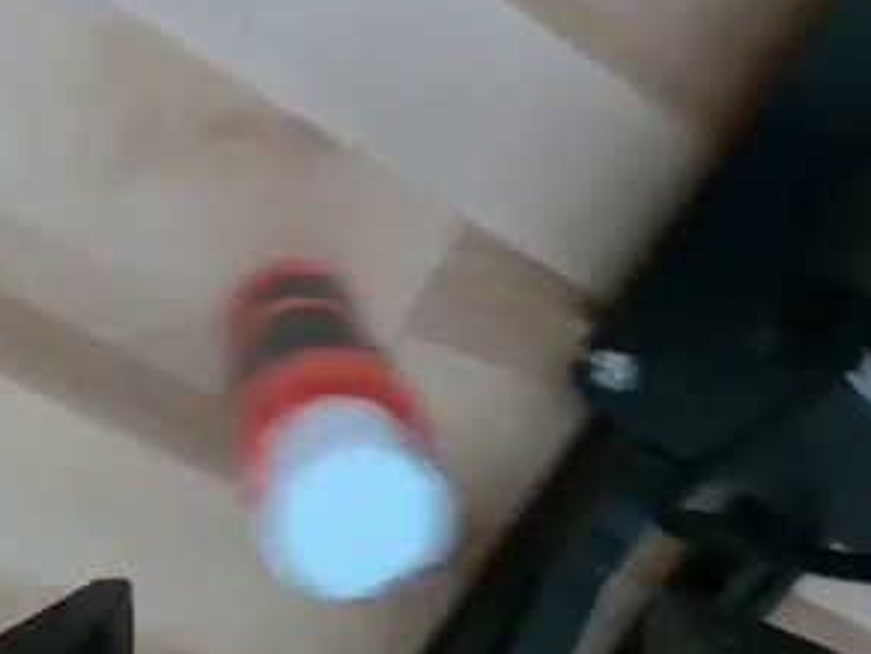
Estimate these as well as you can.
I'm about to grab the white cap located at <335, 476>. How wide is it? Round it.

0.03m wide.

